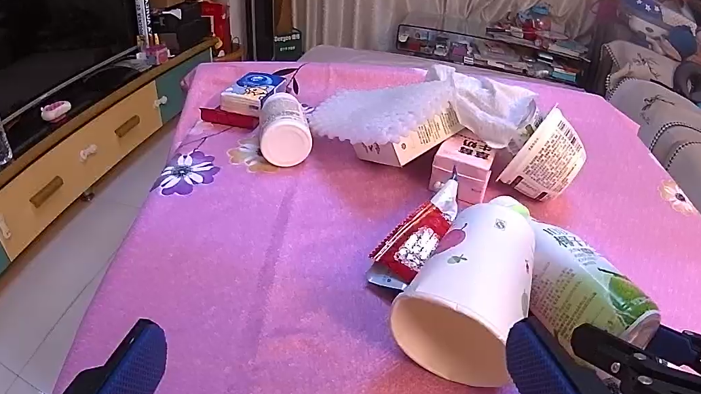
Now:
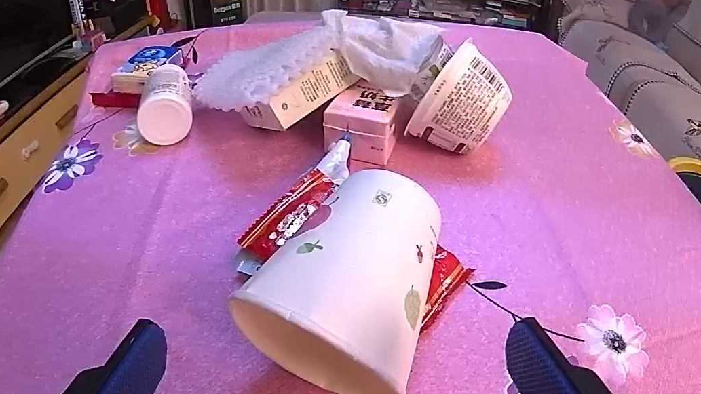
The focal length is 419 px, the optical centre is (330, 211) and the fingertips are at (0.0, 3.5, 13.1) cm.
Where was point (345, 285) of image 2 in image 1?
[485, 288]
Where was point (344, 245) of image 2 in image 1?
[480, 259]
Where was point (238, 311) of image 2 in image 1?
[400, 308]
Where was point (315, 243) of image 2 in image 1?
[460, 256]
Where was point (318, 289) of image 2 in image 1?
[469, 290]
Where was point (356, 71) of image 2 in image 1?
[463, 122]
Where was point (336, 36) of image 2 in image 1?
[452, 91]
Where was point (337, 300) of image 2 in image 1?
[483, 299]
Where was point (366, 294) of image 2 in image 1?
[499, 296]
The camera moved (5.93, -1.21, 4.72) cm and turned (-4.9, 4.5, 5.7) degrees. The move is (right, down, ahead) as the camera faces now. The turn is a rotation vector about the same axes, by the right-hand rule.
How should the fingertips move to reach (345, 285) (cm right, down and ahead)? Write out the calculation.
In image 1: (485, 288)
Lens distortion: too large to triangulate
Estimated depth ≈ 14.9 cm
Right of the camera = (x − centre x) × depth / focal length = (345 − 330) × 14.9 / 419 = 0.5 cm
Down from the camera = (y − centre y) × depth / focal length = (285 − 211) × 14.9 / 419 = 2.6 cm
From the fingertips = (right, down, depth) − fingertips = (0.5, 2.6, 14.9) − (0.0, 3.5, 13.1) = (0.5, -0.9, 1.8) cm
Is that point where the fingertips would close? no
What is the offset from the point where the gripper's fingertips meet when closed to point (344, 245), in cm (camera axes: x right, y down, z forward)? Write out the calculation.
In image 1: (480, 259)
Lens distortion: too large to triangulate
Estimated depth ≈ 15.9 cm
Right of the camera = (x − centre x) × depth / focal length = (344 − 330) × 15.9 / 419 = 0.5 cm
Down from the camera = (y − centre y) × depth / focal length = (245 − 211) × 15.9 / 419 = 1.3 cm
From the fingertips = (right, down, depth) − fingertips = (0.5, 1.3, 15.9) − (0.0, 3.5, 13.1) = (0.5, -2.2, 2.8) cm
Is that point where the fingertips would close? no
